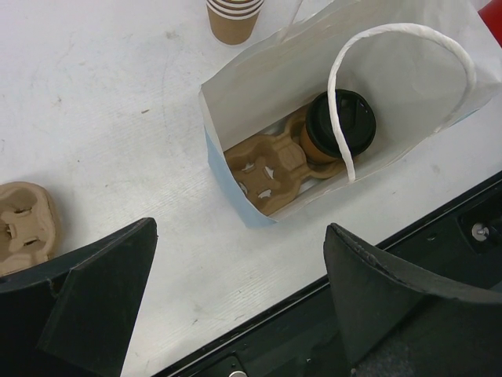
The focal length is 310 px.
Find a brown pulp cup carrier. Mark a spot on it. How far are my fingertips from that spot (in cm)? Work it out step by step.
Where the fingertips would meet: at (238, 227), depth: about 14.9 cm
Brown pulp cup carrier: at (269, 166), depth: about 46.9 cm
Ahead = object depth - fingertip depth = 46.9 - 14.9 = 32.0 cm
Right of the fingertips: about 3.5 cm
Down from the fingertips: about -5.5 cm
Distance = sqrt(ahead^2 + right^2 + down^2) = sqrt(32.0^2 + 3.5^2 + (-5.5)^2) = 32.7 cm
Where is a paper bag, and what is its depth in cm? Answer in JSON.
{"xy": [412, 82], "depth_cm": 30.8}
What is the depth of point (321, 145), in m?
0.375
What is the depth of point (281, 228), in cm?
46.8
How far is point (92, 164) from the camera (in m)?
0.447
